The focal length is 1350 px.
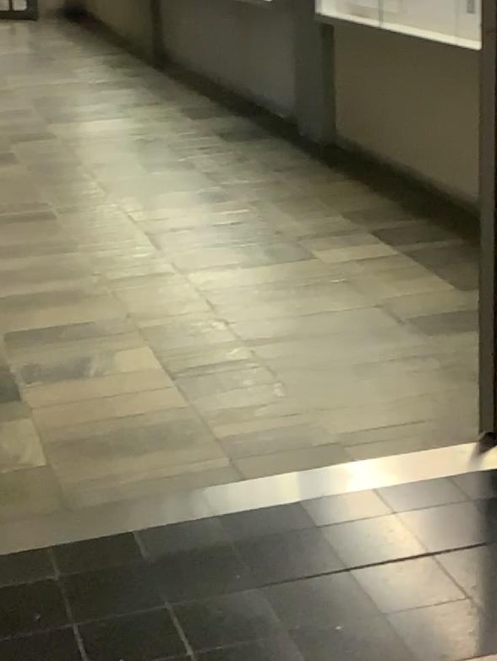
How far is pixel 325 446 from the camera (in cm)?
365

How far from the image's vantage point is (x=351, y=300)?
15.8ft

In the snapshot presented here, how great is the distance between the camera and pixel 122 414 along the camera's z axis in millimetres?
3912

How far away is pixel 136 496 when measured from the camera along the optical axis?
11.2ft

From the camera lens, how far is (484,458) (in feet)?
11.5

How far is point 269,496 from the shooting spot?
11.1ft

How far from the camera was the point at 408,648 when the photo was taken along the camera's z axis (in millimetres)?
2712
